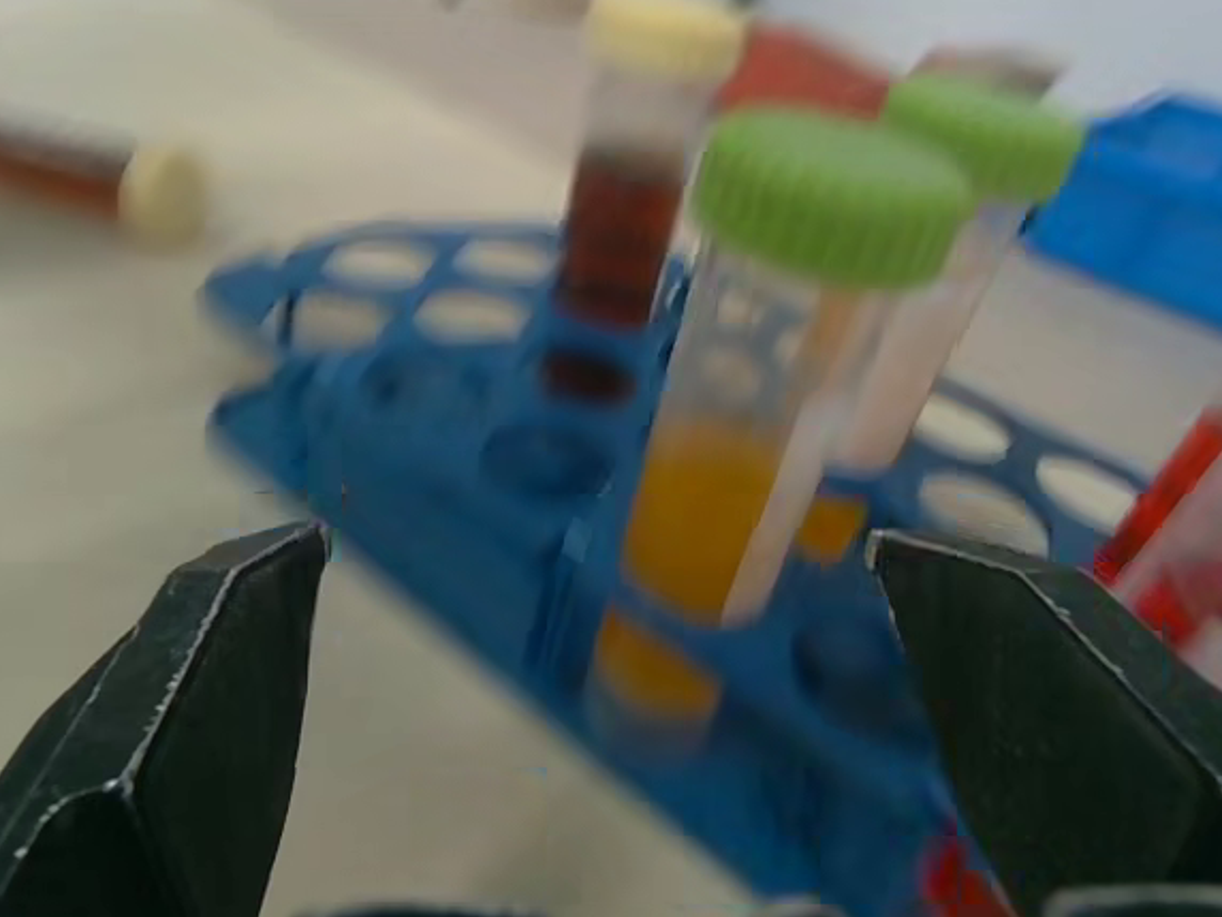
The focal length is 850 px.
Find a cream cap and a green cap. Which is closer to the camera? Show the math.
Cream cap: pixel (648, 30), depth ~ 16.5 cm
Green cap: pixel (838, 201), depth ~ 9.3 cm
Depths: 9.3 < 16.5
Answer: green cap
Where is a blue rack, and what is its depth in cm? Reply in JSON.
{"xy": [483, 490], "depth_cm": 15.8}
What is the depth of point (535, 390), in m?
0.183
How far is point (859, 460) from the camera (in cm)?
18.1
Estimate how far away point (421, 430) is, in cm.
16.8
